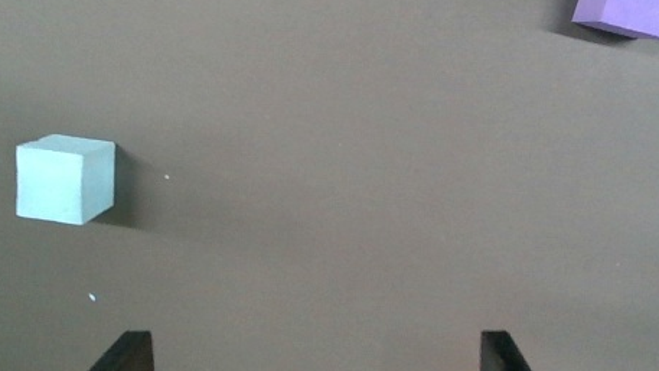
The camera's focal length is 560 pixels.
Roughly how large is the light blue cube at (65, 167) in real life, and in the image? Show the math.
True span ≈ 8.0 cm
Endpoints: (65, 136), (65, 223)
Apparent span = 223 − 136 = 87 px
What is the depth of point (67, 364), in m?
0.574
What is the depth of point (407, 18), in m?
0.486
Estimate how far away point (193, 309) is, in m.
0.554
